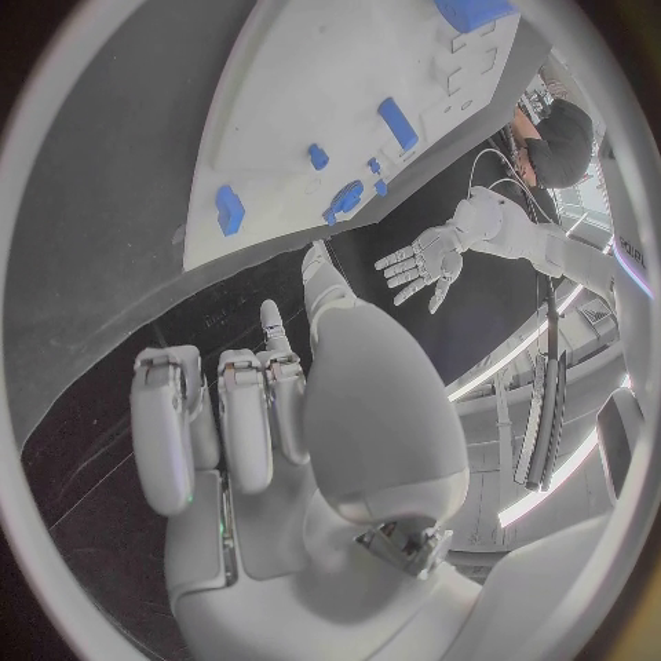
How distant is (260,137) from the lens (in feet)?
0.28

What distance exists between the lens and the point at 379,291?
1.10 meters

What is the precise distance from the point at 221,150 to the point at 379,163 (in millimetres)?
254

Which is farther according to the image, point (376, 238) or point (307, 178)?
point (376, 238)

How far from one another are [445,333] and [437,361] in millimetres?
168

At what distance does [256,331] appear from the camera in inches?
30.55

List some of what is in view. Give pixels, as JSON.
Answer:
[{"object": "board", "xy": [318, 83]}]

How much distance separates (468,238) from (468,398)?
3.40 meters

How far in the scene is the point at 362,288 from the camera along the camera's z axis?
1121mm

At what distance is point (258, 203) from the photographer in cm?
16.3

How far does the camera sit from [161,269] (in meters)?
0.14

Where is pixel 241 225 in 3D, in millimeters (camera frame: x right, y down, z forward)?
(-88, -90, 175)

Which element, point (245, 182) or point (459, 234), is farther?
point (459, 234)

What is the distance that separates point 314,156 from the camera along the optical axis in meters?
0.12

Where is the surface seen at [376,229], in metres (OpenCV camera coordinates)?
(0.302, -0.472, 0.994)

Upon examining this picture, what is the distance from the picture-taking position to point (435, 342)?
3.641ft

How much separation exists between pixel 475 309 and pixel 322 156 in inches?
51.39

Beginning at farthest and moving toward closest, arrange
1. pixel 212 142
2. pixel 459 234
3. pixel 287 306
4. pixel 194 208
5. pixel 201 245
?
pixel 287 306 > pixel 459 234 > pixel 201 245 > pixel 194 208 > pixel 212 142
